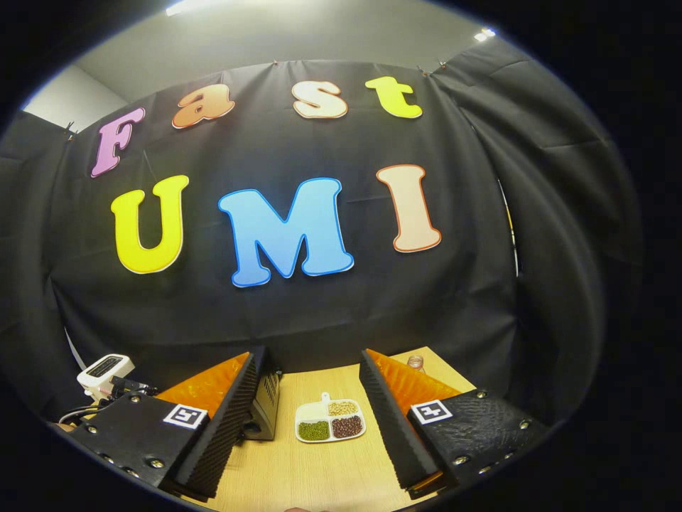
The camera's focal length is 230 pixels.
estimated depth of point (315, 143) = 583 millimetres
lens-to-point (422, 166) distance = 650 millimetres
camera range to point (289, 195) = 577 millimetres
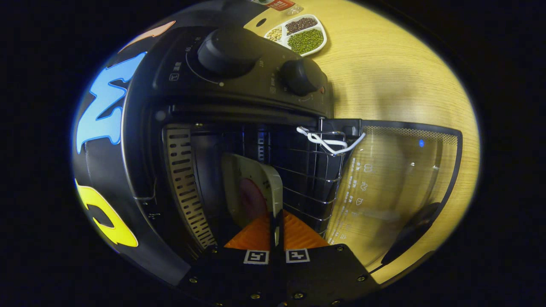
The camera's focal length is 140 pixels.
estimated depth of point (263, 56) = 71 millimetres
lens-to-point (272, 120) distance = 96 millimetres
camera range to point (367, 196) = 132 millimetres
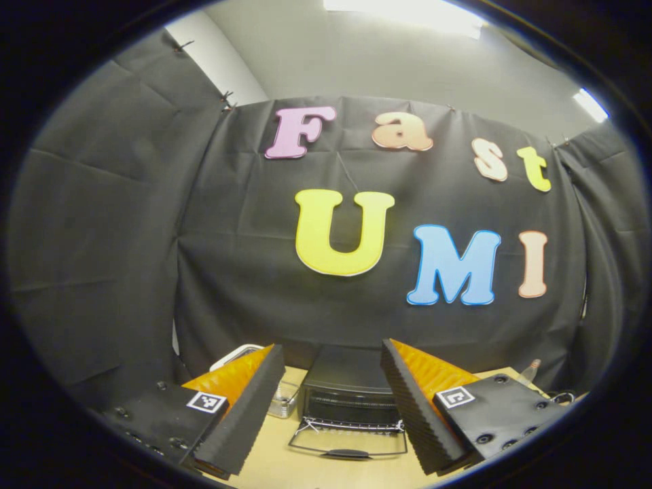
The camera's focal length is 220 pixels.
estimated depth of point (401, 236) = 704 millimetres
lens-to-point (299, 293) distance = 738 millimetres
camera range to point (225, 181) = 830 millimetres
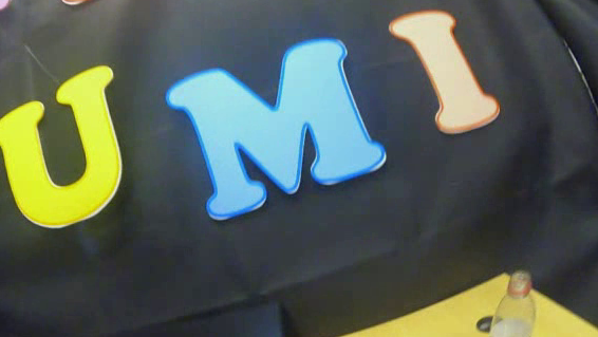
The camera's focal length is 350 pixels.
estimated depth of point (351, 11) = 606 millimetres
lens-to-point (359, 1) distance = 609 millimetres
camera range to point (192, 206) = 573 millimetres
